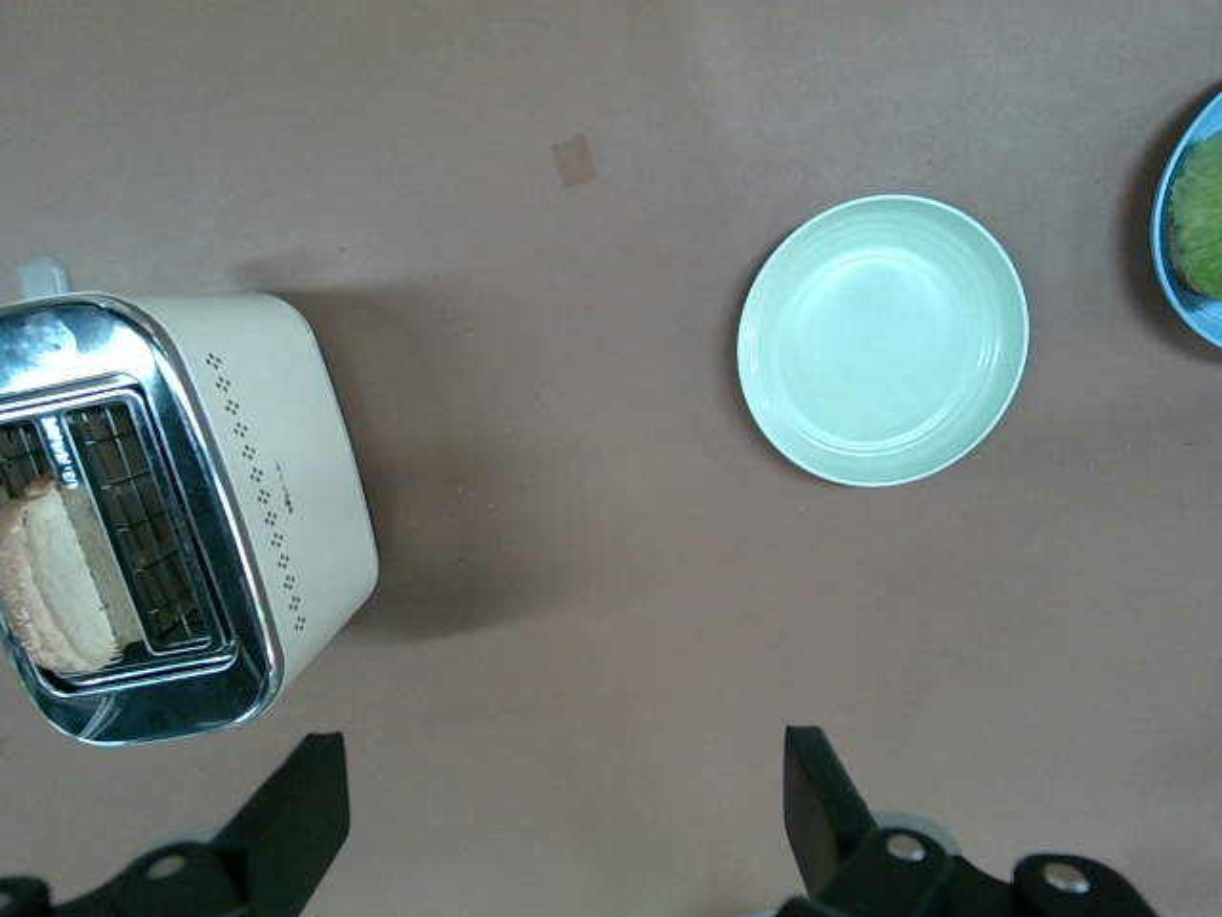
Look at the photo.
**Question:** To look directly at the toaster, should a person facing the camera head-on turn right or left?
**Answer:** Right.

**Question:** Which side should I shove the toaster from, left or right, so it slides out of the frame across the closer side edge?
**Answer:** Right.

